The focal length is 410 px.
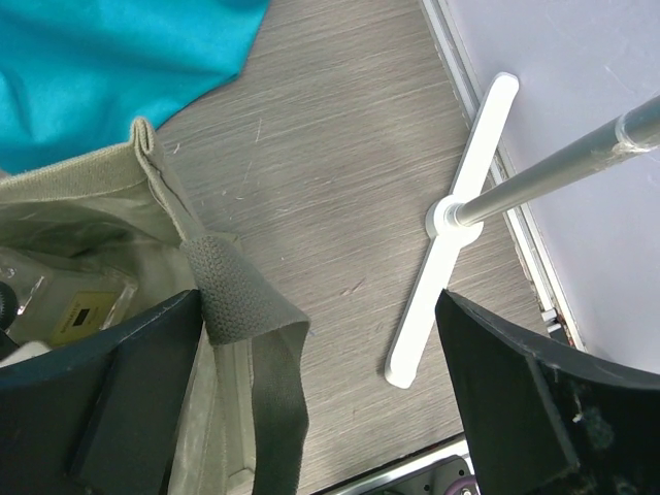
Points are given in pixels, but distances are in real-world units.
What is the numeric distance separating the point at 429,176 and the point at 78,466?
441 millimetres

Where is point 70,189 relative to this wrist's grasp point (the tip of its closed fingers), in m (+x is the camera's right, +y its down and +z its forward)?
(-0.102, -0.044, 0.015)

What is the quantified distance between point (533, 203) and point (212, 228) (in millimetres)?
391

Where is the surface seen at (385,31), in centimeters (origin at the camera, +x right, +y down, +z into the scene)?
(7.3, -26.4, 48.1)

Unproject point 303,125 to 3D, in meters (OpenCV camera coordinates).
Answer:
(-0.024, -0.144, 0.459)

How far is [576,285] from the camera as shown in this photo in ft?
1.587

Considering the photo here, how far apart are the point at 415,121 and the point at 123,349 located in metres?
0.444

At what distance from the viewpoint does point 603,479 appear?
6.5 cm

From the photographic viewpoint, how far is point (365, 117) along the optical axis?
466mm

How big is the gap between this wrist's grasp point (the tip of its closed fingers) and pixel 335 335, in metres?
0.294

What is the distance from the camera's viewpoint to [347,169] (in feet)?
1.499

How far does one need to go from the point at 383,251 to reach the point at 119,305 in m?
0.277

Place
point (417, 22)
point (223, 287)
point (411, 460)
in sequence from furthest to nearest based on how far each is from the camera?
point (417, 22), point (411, 460), point (223, 287)

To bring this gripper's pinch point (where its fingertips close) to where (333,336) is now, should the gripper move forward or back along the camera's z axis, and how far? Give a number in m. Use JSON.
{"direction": "forward", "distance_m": 0.284}

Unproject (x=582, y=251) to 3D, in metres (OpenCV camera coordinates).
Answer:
(0.294, -0.001, 0.458)

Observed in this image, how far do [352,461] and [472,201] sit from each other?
0.291 m

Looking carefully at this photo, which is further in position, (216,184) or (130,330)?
(216,184)

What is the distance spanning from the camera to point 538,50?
42.0 cm

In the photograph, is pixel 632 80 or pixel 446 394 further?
pixel 446 394

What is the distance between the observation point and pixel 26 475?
66 mm

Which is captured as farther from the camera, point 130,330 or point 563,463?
point 130,330

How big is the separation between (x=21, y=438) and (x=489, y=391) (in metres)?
0.099

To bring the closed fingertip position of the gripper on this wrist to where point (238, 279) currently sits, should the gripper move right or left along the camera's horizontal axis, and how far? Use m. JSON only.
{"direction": "left", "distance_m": 0.027}

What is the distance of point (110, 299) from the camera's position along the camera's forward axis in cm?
36.9

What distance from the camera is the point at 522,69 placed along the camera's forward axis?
0.450m

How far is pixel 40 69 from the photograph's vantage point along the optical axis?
1.076 ft

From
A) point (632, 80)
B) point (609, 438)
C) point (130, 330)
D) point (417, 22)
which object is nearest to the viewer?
point (609, 438)
